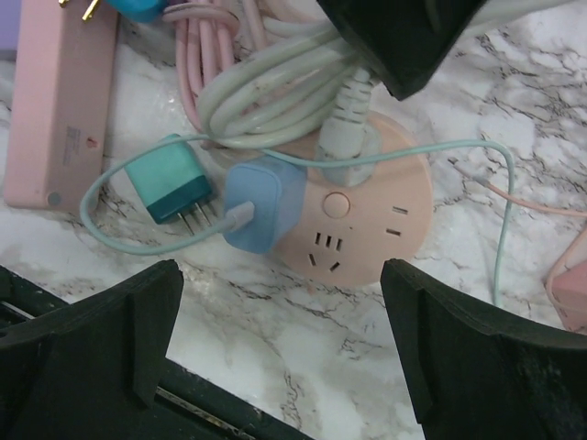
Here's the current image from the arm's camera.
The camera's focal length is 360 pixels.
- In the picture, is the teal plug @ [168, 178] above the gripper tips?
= yes
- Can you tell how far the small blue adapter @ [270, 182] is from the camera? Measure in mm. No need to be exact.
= 164
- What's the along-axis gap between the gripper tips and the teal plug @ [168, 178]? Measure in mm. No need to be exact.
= 80
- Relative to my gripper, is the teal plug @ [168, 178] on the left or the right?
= left
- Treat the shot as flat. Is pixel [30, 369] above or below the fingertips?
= below
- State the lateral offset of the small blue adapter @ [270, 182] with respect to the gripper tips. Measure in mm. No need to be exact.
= left 5
